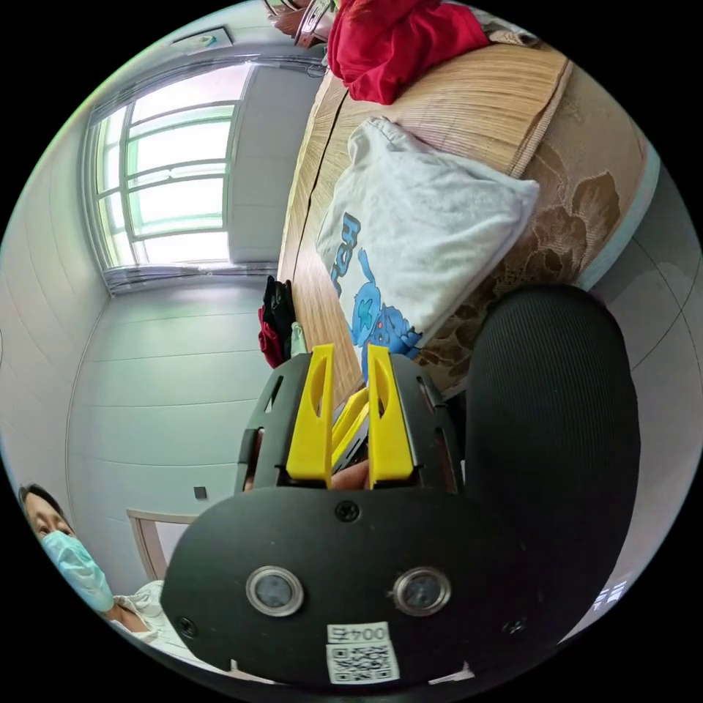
Input: Of pixel (178, 384) and pixel (241, 343), is the latter farther from the camera?
(1) Yes
(2) No
Output: 1
Input: Of pixel (250, 244) and pixel (306, 181), is the latter farther from the camera?
(1) No
(2) Yes
Output: 1
Input: Of pixel (250, 250) and pixel (214, 462), is the latter farther from the camera?
(1) Yes
(2) No
Output: 2
Input: Camera-to-pixel (180, 307) range?
(1) 1.16 meters
(2) 2.66 meters
(3) 1.75 meters
(4) 4.04 meters
Output: 2
Input: What's the straight distance from pixel (250, 250) over to pixel (178, 384)?
(1) 1.38 meters
(2) 2.32 meters
Output: 2
